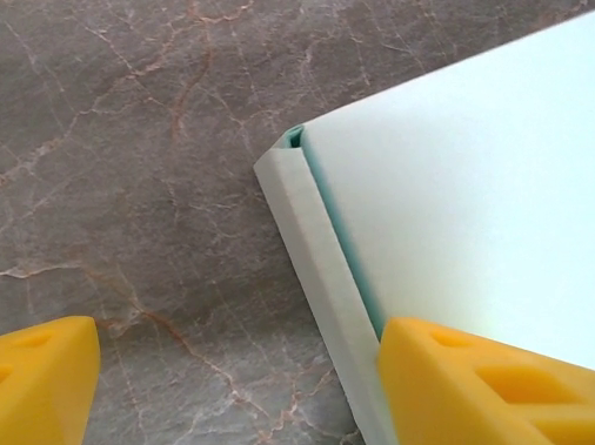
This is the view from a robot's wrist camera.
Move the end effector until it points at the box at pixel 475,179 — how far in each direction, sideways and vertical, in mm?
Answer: 53 millimetres to the right and 25 millimetres up
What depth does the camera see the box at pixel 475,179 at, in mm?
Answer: around 103 millimetres
